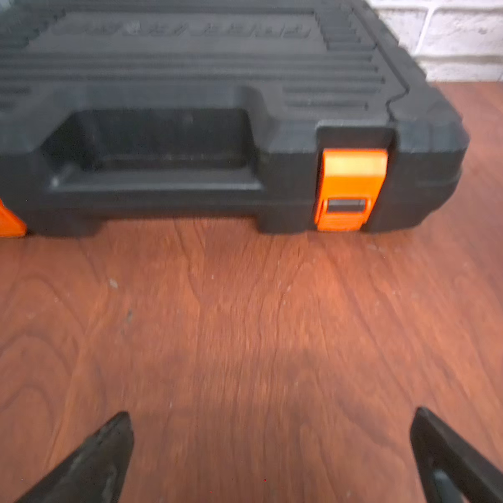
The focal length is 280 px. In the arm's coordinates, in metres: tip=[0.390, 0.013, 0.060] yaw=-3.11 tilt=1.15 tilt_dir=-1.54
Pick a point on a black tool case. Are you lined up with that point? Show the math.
Black tool case: pixel (175, 108)
Where the gripper would land if it went straight down: (276, 439)
Gap right in the picture ≈ -0.061 m
Gap up in the picture ≈ 0.152 m
Picture right, in the arm's axes = (cos(yaw), sin(yaw)) = (cos(-3.11), sin(-3.11)) = (-1.000, -0.032)
Picture up, in the arm's axes = (-sin(yaw), cos(yaw)) = (0.032, -1.000)
Move = gap right × picture right + gap up × picture up = -0.061 × (-1.000, -0.032) + 0.152 × (0.032, -1.000) = (0.066, -0.150) m
New position = tip + move = (0.390, 0.013) + (0.066, -0.150) = (0.456, -0.137) m
Distance to move = √(0.066² + (-0.150)²) = 0.164 m
Lined up (within 0.02 m)? 0.164 ≥ 0.02, so no
